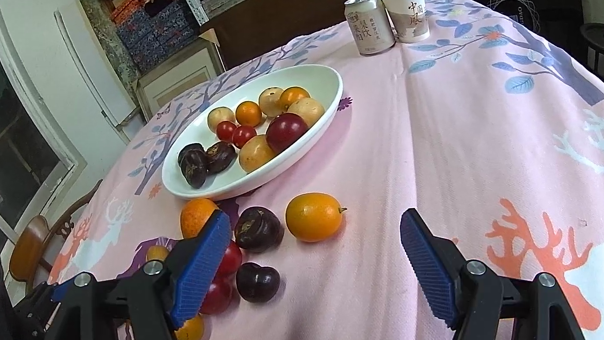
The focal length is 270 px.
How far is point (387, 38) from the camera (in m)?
0.393
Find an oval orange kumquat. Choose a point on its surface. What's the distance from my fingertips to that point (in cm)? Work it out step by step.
Where the fingertips would meet: pixel (318, 217), depth ≈ 12.9 cm
Oval orange kumquat: pixel (314, 217), depth ≈ 18.0 cm
Forward = object depth − fingertip depth = 18.0 − 12.9 = 5.1 cm
Right of the fingertips ≈ -0.2 cm
Down from the fingertips ≈ 1.5 cm
Straight-line distance = √(forward² + right² + down²) = √(5.1² + (-0.2)² + 1.5²) = 5.3 cm
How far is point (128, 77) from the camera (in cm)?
135.2
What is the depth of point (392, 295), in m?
0.136
